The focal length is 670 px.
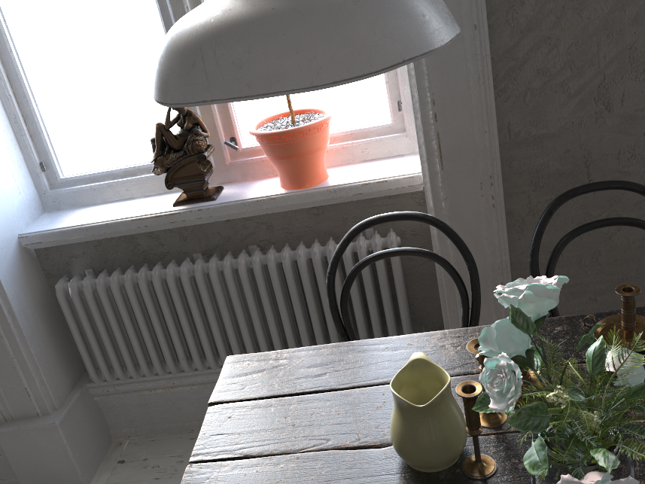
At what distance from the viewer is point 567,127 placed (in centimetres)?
175

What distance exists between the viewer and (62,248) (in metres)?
2.30

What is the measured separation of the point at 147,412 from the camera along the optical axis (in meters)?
2.55

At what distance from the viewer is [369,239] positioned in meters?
2.11

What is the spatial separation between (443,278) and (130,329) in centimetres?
108

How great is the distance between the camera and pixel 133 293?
2227 mm

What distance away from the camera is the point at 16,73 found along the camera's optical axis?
7.34 ft

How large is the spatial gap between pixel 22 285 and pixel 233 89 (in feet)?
5.98

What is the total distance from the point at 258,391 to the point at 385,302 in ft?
2.55

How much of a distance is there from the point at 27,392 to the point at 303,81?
199cm

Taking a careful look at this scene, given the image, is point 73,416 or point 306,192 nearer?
point 306,192

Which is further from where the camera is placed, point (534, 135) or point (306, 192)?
point (306, 192)

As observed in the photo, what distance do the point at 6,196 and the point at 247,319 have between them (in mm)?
883

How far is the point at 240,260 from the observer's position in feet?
7.02

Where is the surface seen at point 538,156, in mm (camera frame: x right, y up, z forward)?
(584, 230, 1790)

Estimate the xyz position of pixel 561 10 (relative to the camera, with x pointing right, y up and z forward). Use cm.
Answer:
(59, 57, 163)

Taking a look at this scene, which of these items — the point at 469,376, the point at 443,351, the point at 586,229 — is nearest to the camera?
the point at 469,376

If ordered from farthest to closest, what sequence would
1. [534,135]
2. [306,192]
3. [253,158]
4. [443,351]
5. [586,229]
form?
1. [253,158]
2. [306,192]
3. [534,135]
4. [586,229]
5. [443,351]

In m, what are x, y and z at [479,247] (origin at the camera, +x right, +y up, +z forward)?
(0.45, -0.01, 1.89)

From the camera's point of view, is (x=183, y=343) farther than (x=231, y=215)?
Yes

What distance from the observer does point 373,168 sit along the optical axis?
213cm

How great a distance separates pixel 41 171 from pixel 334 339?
3.88 feet

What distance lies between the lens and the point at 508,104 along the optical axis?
68.5 inches
